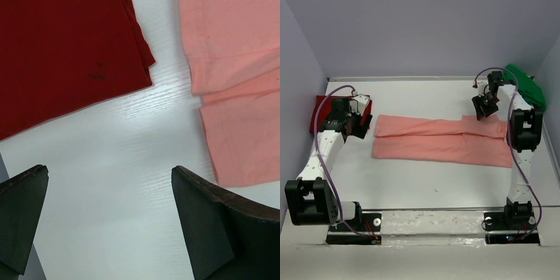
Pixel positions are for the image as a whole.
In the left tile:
left or right the red shirt at (46, 58) ... Left.
fingertips to the pink shirt at (246, 87) along approach axis ... 11.1cm.
range to the red shirt at (46, 58) ... 26.8cm.
